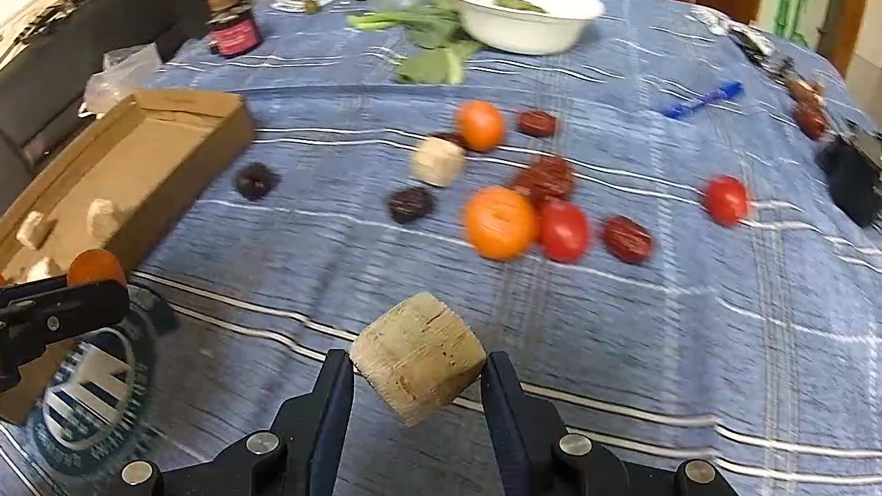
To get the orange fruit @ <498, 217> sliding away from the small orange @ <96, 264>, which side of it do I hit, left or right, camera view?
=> left
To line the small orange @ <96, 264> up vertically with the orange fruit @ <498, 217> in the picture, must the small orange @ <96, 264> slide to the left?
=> no
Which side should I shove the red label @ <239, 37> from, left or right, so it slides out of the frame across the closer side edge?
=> right
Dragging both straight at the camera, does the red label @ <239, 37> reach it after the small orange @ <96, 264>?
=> yes
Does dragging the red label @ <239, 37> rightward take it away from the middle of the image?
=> no
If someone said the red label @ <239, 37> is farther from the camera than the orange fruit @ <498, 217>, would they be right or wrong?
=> right
